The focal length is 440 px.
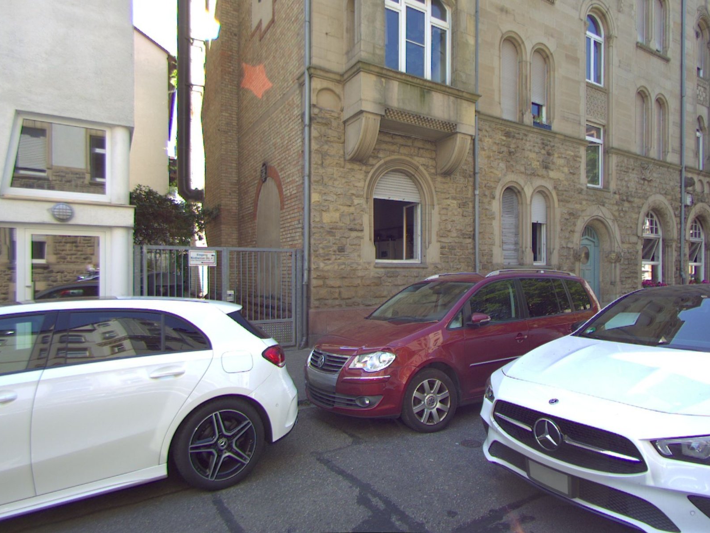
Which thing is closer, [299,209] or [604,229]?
[299,209]

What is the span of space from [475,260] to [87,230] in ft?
27.0

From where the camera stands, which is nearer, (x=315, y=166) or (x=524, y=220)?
(x=315, y=166)

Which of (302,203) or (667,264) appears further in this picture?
(667,264)

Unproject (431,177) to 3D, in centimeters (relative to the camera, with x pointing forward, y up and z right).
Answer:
(1027, 202, 183)

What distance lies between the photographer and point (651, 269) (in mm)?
16173

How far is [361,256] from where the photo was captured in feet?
30.7

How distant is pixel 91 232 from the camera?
277 inches

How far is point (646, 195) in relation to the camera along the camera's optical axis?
49.5 feet

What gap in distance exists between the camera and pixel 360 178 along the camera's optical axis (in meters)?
9.30

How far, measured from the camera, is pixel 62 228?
6.86m

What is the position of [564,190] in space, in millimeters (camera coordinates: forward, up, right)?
(12706, 2174, 6215)

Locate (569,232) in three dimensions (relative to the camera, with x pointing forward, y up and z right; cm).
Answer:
(1292, 99, 647)

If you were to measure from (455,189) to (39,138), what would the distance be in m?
9.18

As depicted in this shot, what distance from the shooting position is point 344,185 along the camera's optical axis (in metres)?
9.16

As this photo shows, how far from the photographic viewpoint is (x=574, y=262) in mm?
13058

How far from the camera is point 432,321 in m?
4.52

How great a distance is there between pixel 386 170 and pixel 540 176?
201 inches

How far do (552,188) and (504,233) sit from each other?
2237 mm

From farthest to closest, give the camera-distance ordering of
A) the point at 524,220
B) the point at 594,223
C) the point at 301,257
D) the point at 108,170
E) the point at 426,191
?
the point at 594,223 → the point at 524,220 → the point at 426,191 → the point at 301,257 → the point at 108,170

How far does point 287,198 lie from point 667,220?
1451cm

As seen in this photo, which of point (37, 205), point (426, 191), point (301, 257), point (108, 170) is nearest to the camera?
point (37, 205)

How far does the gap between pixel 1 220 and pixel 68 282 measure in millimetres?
5426
